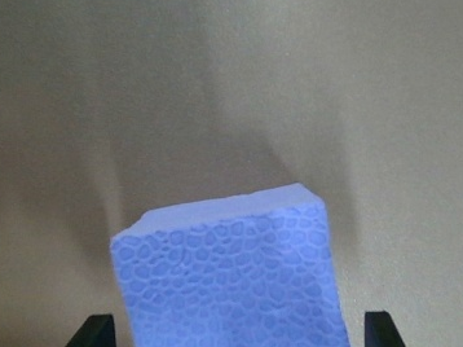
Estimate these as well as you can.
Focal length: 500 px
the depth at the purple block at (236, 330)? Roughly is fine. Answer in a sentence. The camera is separated from the purple block at (236, 330) by 131 mm.
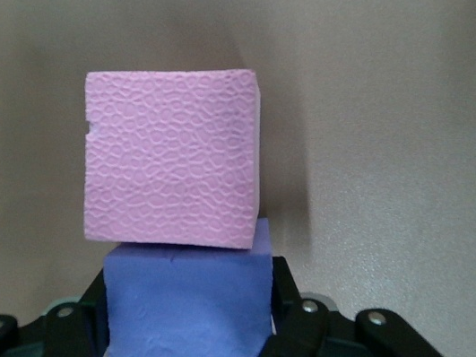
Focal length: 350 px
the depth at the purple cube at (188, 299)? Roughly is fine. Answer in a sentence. The camera is separated from the purple cube at (188, 299) by 119 mm.
